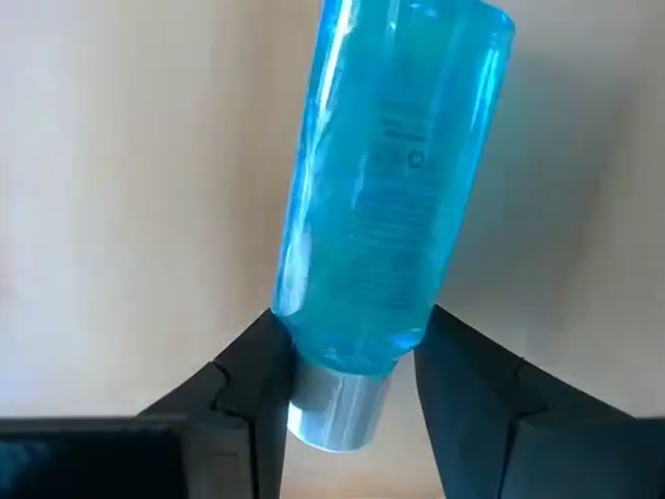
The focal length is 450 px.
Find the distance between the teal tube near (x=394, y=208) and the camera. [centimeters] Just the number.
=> 7.9
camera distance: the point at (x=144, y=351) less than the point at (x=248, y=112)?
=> no
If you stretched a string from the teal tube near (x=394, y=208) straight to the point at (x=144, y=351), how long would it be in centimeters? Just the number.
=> 9.7
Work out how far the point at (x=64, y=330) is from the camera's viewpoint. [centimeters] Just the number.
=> 13.9
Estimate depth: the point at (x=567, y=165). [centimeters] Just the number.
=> 10.2
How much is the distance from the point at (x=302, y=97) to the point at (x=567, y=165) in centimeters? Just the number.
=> 6.2
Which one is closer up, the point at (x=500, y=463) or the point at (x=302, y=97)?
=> point at (x=500, y=463)
